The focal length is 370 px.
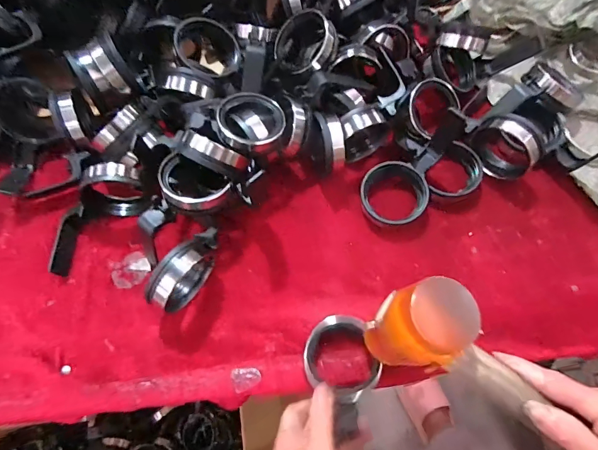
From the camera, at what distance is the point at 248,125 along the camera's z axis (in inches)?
15.13

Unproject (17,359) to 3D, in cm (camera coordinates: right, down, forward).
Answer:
(-27.3, 13.1, 36.1)

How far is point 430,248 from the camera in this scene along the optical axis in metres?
0.40

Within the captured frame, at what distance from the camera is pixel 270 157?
401 mm

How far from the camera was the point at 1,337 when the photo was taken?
0.37 m

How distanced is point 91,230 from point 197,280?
0.468 feet

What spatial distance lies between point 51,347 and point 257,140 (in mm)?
291

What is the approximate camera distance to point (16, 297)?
39.0cm

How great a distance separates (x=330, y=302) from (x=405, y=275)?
0.271 feet

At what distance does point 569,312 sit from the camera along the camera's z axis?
0.37 m

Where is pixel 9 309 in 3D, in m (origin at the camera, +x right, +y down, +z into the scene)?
(-0.299, 0.087, 0.383)

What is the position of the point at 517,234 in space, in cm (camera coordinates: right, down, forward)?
(23.7, 1.0, 40.4)

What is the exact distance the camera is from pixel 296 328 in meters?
0.37

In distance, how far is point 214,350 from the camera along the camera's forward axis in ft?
1.22

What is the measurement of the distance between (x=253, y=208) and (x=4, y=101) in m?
0.31

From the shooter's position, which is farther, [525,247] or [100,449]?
[100,449]

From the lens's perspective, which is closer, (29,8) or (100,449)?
(29,8)

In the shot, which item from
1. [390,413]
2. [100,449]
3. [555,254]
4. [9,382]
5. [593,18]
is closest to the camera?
[9,382]

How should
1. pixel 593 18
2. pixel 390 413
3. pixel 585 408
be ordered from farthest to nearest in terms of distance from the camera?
1. pixel 390 413
2. pixel 593 18
3. pixel 585 408

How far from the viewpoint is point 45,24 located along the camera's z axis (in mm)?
421

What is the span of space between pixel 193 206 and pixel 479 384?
288 mm

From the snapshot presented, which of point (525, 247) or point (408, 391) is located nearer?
point (525, 247)

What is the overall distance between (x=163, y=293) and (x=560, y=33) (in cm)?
58.7
